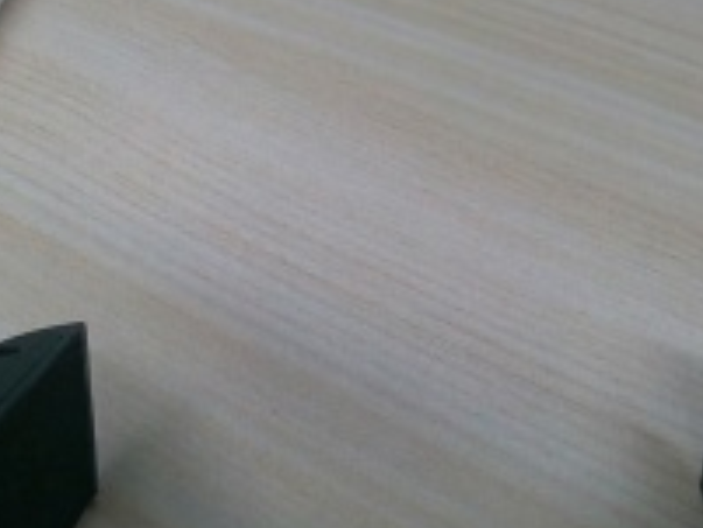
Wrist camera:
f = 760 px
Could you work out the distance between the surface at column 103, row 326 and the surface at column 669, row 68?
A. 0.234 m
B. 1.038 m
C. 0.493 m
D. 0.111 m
D
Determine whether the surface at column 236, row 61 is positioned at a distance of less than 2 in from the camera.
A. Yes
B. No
B
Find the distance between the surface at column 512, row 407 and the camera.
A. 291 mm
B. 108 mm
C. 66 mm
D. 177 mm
B
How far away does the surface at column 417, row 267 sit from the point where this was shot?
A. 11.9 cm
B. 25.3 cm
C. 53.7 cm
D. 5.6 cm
A
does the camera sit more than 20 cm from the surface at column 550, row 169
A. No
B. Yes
A
